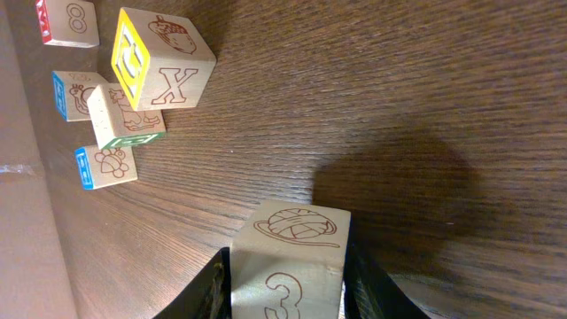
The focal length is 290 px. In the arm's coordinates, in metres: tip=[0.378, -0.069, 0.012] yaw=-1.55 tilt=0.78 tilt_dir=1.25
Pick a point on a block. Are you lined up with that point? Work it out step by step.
Block: pixel (288, 248)
Going straight down, the gripper lands at: (281, 261)
Gap right in the image ≈ 0.010 m
Gap up in the image ≈ 0.012 m
Image right, in the arm's axes = (cos(yaw), sin(yaw)) = (cos(-1.55), sin(-1.55)) = (0.021, -1.000)
Image up, in the arm's axes = (-sin(yaw), cos(yaw)) = (1.000, 0.021)
Move = gap right × image right + gap up × image up = 0.010 × (0.021, -1.000) + 0.012 × (1.000, 0.021) = (0.012, -0.010) m
Target = tip + move = (0.378, -0.069) + (0.012, -0.010) = (0.390, -0.079) m
Distance to move = √(0.012² + (-0.010)²) = 0.016 m
Lined up (within 0.02 m)? 0.016 < 0.02, so yes
